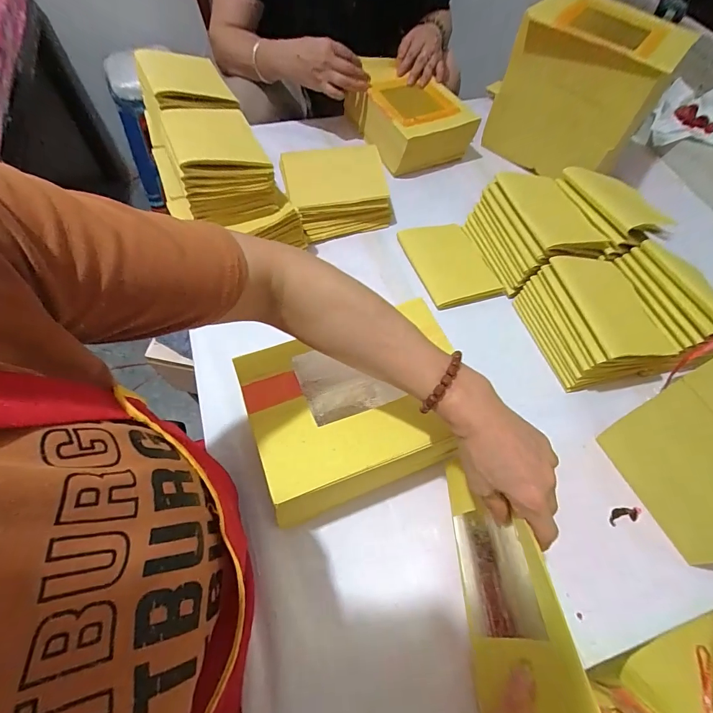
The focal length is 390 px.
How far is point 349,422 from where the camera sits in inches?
15.10

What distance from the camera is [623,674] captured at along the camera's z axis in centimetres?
61.8

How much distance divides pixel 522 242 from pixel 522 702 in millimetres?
538

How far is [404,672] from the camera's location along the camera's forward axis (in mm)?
380

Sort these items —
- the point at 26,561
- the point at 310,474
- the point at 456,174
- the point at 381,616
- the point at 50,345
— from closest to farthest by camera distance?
the point at 26,561 → the point at 50,345 → the point at 310,474 → the point at 381,616 → the point at 456,174

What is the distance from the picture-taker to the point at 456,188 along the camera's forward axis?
787 millimetres

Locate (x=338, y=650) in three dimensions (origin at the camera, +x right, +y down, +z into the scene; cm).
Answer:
(-1.8, 29.4, 38.5)

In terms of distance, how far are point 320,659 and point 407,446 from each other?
22.9 centimetres

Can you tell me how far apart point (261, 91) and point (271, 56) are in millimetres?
93

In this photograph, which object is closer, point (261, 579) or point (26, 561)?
point (26, 561)

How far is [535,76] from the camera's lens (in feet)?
2.159

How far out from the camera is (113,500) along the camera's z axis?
0.544ft

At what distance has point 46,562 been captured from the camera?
0.149 meters

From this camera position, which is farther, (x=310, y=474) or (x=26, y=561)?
(x=310, y=474)

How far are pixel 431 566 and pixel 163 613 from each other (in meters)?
0.317

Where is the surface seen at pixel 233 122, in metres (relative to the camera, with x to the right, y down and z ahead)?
(-0.181, -0.346, 0.568)

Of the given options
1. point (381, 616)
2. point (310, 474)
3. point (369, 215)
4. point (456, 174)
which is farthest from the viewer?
point (456, 174)

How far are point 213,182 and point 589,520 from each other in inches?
24.56

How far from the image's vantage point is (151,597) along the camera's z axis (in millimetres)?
175

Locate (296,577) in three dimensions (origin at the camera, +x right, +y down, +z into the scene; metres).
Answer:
(-0.065, 0.238, 0.415)

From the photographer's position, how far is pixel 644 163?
2.839 ft

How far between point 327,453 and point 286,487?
0.048 metres
